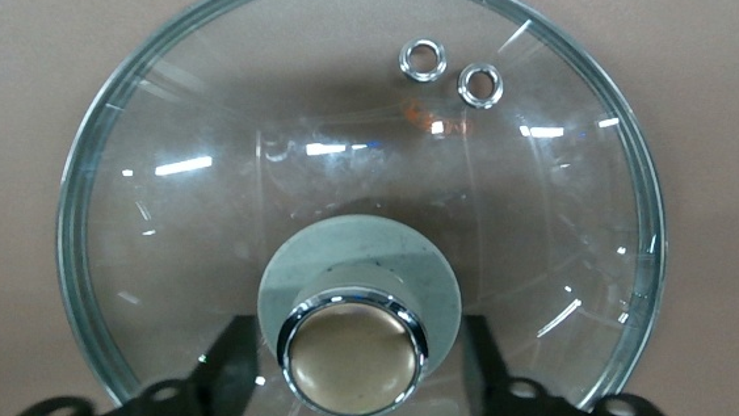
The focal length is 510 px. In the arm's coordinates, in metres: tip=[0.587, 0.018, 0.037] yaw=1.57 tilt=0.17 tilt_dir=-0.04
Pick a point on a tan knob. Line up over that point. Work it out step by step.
Tan knob: at (353, 357)
Where the gripper would land: (359, 338)
Gap right in the picture ≈ 0.000 m
Gap up in the picture ≈ 0.007 m (measured parallel to the ground, though from here the point appears below the landing spot)
Picture right, in the arm's axes = (cos(yaw), sin(yaw)) = (cos(1.57), sin(1.57)) = (0.001, 1.000)
Picture up, in the arm's axes = (-sin(yaw), cos(yaw)) = (-1.000, 0.001)
Move = gap right × picture right + gap up × picture up = 0.000 × (0.001, 1.000) + 0.007 × (-1.000, 0.001) = (-0.007, 0.000) m
New position = tip + move = (0.587, 0.018) + (-0.007, 0.000) = (0.580, 0.018) m
Distance to move = √((-0.007)² + 0.000²) = 0.007 m
Lined up before the move (within 0.02 m)? 0.007 < 0.02, so yes
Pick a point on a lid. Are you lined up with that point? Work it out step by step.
Lid: at (362, 127)
Where the gripper would land: (359, 338)
Gap right in the picture ≈ 0.000 m
Gap up in the picture ≈ 0.060 m
Picture right, in the arm's axes = (cos(yaw), sin(yaw)) = (cos(1.57), sin(1.57)) = (0.001, 1.000)
Picture up, in the arm's axes = (-sin(yaw), cos(yaw)) = (-1.000, 0.001)
Move = gap right × picture right + gap up × picture up = 0.000 × (0.001, 1.000) + 0.060 × (-1.000, 0.001) = (-0.060, 0.000) m
New position = tip + move = (0.587, 0.018) + (-0.060, 0.000) = (0.527, 0.018) m
Distance to move = √((-0.060)² + 0.000²) = 0.060 m
Lined up (within 0.02 m)? 0.060 ≥ 0.02, so no
